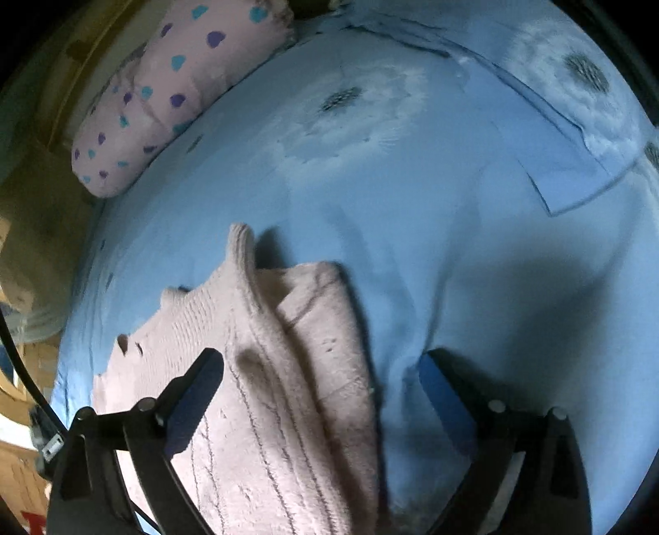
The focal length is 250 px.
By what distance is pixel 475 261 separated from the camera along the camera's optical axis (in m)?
0.103

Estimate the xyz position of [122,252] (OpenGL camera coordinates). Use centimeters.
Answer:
(-43.1, 6.0, -42.6)

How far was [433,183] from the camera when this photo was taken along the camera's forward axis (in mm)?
128

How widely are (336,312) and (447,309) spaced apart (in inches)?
2.15

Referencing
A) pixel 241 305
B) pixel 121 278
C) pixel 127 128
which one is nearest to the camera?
pixel 241 305

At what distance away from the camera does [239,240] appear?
15.3 centimetres

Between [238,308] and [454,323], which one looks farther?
[238,308]

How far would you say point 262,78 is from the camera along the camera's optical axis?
0.372 metres

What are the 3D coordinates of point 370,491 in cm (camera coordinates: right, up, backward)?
(2.4, -9.9, -8.5)

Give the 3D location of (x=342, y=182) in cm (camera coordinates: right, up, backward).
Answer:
(1.6, 6.7, -16.4)

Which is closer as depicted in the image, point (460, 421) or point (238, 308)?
point (460, 421)

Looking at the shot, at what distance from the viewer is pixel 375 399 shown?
0.105 m

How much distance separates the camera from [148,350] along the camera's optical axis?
8.68 inches

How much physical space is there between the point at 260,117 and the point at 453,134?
0.260 meters

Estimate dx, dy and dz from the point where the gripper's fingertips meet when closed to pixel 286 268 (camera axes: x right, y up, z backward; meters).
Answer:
(-0.022, 0.043, -0.033)

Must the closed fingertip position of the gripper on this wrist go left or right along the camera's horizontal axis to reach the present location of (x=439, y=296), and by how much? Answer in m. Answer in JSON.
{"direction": "right", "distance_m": 0.055}

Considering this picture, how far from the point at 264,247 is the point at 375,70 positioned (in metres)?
0.228

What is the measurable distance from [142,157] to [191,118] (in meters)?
0.209

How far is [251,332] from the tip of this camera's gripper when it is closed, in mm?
38

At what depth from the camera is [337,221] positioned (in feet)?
0.506

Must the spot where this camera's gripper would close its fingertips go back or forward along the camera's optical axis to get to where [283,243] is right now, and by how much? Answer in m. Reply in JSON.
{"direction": "forward", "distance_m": 0.043}

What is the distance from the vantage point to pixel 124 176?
1.934 ft

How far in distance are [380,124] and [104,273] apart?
0.692 metres

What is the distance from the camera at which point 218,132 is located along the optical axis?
357 mm

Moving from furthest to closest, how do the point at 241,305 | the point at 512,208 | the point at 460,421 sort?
the point at 241,305 > the point at 512,208 > the point at 460,421

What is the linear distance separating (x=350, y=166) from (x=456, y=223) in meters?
0.088

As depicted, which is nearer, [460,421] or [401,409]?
[460,421]
